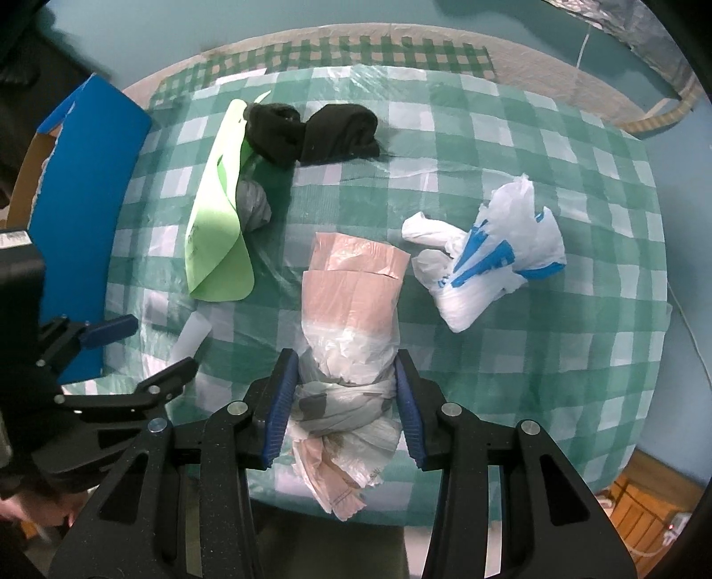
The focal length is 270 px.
the round table at (x=534, y=156) depth value: 0.166m.
the round table at (x=534, y=156) / the white-and-blue plastic bag at (x=494, y=254) distance: 0.127m.
depth at the grey knotted bag at (x=253, y=205): 0.165m.
which nearer the spot at pixel (x=514, y=208) vs the spot at pixel (x=388, y=235): The spot at pixel (x=514, y=208).
which nearer the spot at pixel (x=207, y=405) vs the white-and-blue plastic bag at (x=494, y=254): The white-and-blue plastic bag at (x=494, y=254).
